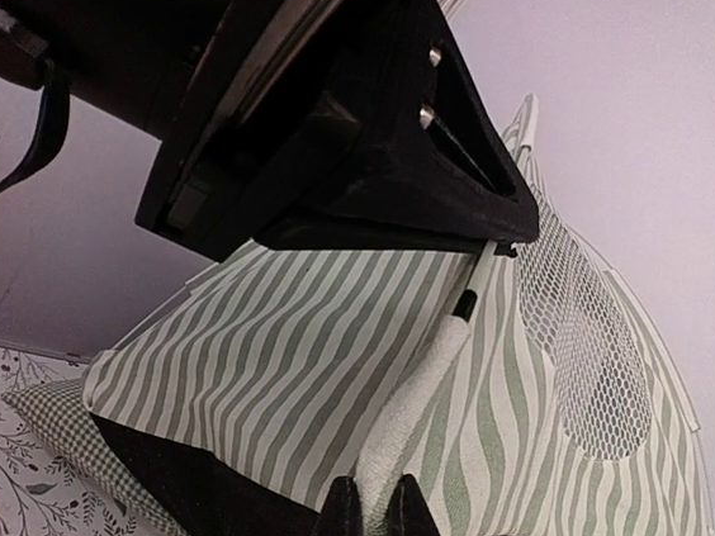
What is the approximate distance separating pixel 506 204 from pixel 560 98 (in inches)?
20.56

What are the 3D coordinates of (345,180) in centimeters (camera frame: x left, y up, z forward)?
(0.2, 1.4, 7.0)

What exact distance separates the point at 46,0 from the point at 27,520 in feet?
1.219

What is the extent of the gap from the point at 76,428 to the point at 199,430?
17.2cm

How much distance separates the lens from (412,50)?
0.250 ft

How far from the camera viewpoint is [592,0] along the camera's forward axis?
0.522m

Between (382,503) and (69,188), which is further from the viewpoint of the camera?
(69,188)

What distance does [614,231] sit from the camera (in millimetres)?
438

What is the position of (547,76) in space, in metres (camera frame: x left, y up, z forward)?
(-0.268, 0.274, 0.535)

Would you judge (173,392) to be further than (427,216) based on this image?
Yes

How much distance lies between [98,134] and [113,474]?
363mm

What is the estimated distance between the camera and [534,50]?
55.8cm

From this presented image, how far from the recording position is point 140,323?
0.598 meters

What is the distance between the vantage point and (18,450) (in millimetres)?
284

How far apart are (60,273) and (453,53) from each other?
0.558 metres

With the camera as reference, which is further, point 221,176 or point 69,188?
point 69,188

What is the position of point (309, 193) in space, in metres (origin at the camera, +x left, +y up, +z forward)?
(0.008, 0.013, 0.075)

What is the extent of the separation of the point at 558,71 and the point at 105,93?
62.2 centimetres

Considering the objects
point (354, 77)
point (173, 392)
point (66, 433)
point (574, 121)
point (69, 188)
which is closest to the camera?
point (354, 77)

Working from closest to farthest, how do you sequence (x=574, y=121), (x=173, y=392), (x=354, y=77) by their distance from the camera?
(x=354, y=77)
(x=173, y=392)
(x=574, y=121)

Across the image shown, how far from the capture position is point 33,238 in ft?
1.395

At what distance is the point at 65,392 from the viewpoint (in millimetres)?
317

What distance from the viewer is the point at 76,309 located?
1.676 feet
